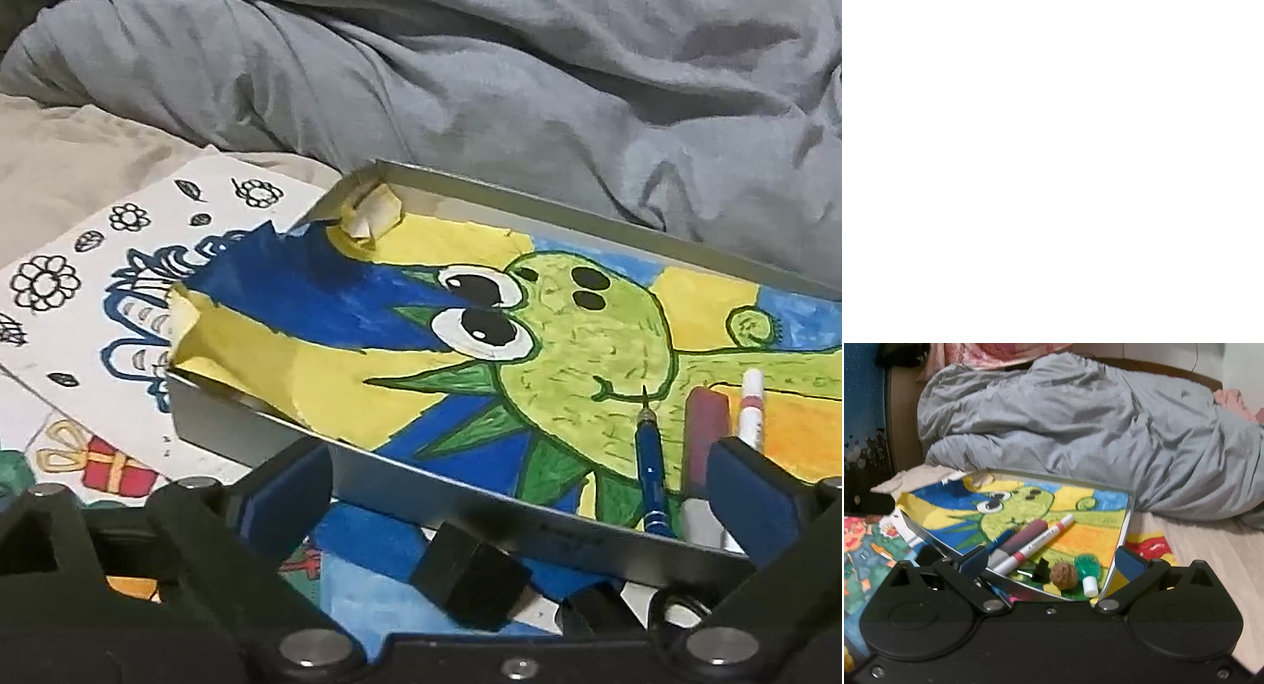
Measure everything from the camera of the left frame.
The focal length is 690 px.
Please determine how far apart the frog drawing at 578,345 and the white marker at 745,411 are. 3.9 inches
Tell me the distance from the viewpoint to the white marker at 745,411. 12.8 inches
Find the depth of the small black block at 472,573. 9.1 inches
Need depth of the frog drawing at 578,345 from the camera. 14.7 inches
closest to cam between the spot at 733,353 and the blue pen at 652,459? The blue pen at 652,459
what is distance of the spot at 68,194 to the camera 16.7 inches
